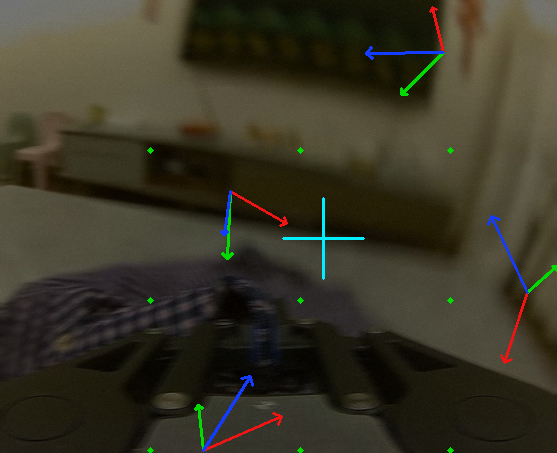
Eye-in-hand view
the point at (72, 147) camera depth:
1.57 m
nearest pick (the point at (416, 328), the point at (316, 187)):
the point at (416, 328)
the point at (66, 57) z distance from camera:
1.64 m
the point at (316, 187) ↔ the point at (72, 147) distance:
1.41 m
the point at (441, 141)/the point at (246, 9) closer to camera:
the point at (246, 9)
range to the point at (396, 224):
1.62 m
